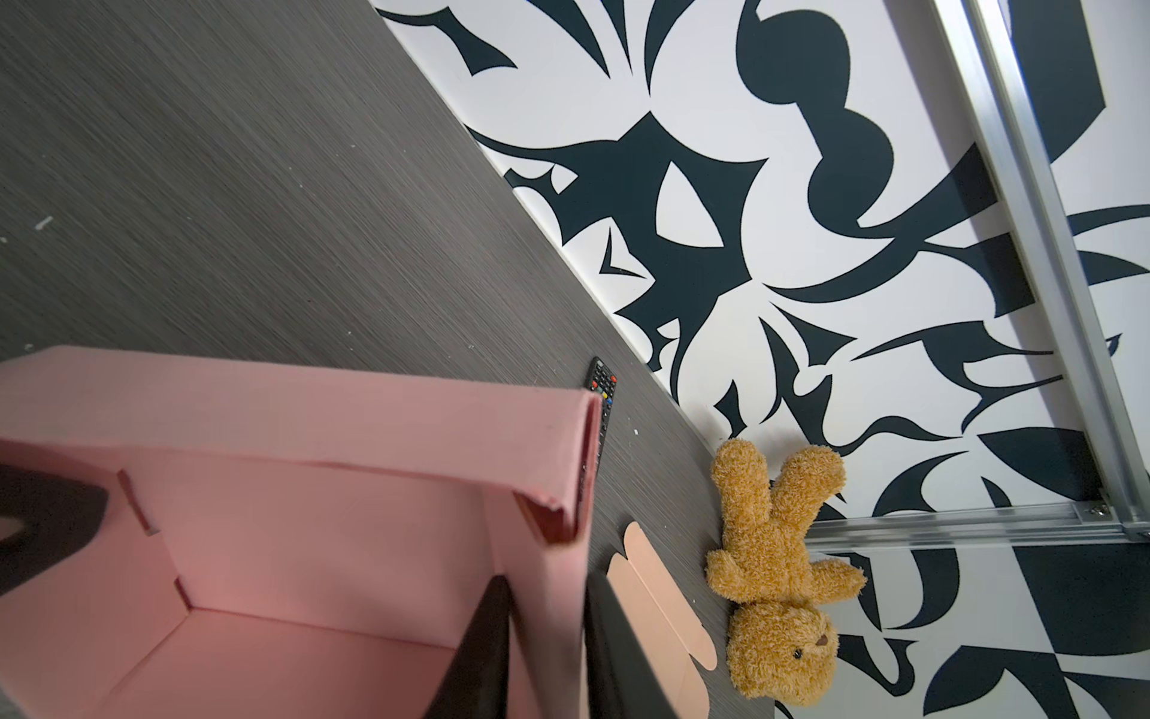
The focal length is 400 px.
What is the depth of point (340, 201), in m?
0.35
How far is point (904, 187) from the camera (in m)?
0.41
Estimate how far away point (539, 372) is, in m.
0.45
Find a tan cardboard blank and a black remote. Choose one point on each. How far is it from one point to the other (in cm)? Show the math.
Tan cardboard blank: at (644, 560), depth ≈ 46.6 cm
Black remote: at (604, 380), depth ≈ 50.7 cm
Difference in the image plane ≈ 19.8 cm
Depth difference = 50.7 - 46.6 = 4.1 cm
Distance = √(difference in the image plane² + depth difference²) = √(19.8² + 4.1²) = 20.2 cm
